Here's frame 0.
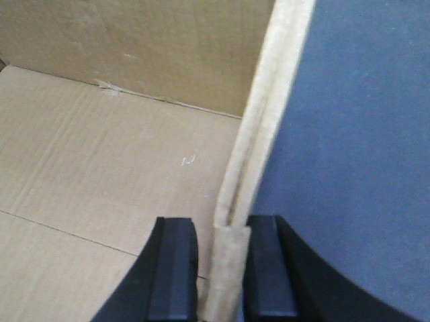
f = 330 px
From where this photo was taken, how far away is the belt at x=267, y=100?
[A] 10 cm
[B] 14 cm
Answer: A
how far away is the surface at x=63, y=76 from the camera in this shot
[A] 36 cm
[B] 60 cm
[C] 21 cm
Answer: A
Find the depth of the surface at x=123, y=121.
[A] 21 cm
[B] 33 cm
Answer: B
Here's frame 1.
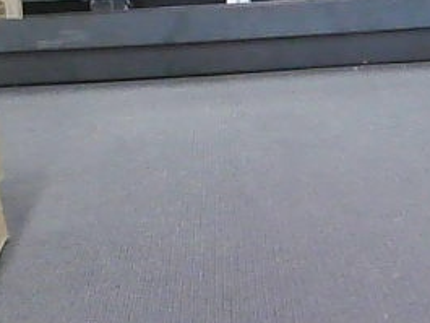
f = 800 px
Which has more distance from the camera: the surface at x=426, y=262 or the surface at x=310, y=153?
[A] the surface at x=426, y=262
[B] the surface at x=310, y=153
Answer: B
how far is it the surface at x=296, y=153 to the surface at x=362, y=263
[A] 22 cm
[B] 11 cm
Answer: A
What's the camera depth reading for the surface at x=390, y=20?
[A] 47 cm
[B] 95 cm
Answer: B
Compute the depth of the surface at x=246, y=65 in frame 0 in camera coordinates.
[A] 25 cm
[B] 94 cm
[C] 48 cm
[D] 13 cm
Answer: A
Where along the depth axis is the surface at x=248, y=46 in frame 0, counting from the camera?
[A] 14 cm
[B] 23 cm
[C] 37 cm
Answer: B
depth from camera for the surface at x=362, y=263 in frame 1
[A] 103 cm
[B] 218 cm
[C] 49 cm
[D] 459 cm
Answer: C
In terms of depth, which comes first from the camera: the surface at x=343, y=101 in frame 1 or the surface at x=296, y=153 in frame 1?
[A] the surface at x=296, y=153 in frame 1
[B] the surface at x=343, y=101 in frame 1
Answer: A
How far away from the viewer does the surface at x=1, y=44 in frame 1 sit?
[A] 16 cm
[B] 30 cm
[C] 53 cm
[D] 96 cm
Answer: D
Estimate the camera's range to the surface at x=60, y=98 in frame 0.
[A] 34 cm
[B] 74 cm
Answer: A
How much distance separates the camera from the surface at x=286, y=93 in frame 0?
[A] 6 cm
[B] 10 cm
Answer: B
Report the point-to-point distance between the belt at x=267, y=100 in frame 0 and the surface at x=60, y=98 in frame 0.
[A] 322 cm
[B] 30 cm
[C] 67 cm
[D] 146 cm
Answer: B
